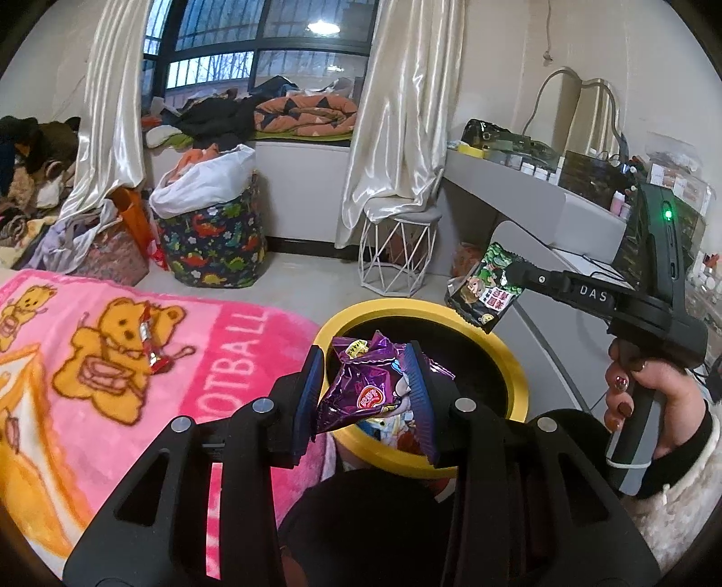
Input: How far off is the bin at x=518, y=375 from whoever took this picture in millimetres?
Output: About 303 millimetres from the camera.
Input: Which one is closer up, the point at x=544, y=365 or the point at x=267, y=127?
Output: Going with the point at x=544, y=365.
Input: the camera and the curtains at x=397, y=113 more than 500 millimetres apart? Yes or no?
Output: yes
Input: Determine whether the point at x=135, y=335 or the point at x=424, y=94 is closer to the camera.
Output: The point at x=135, y=335, I think.
Input: Give me the depth of the point at x=418, y=272. Measure in millimetres.
Output: I'd estimate 1389 millimetres.
Input: Which is nearer in depth, the point at x=215, y=324 or the point at x=339, y=296?
Output: It's the point at x=215, y=324.
Input: Can you estimate how far the bin at x=518, y=375 is from the curtains at x=397, y=113 in millimetres?
Output: It's about 1140 millimetres.
